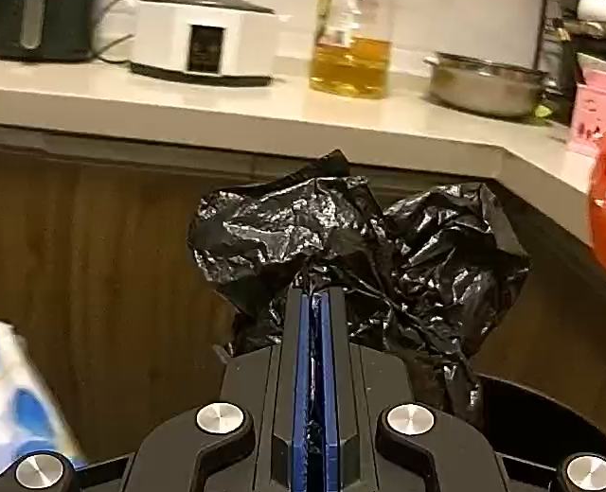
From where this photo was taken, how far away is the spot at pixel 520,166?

70.2 cm

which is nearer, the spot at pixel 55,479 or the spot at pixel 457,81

The spot at pixel 55,479

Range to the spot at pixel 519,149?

75.4 cm

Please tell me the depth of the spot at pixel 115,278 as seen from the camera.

80.4 cm

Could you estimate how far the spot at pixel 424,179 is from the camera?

79.4 cm

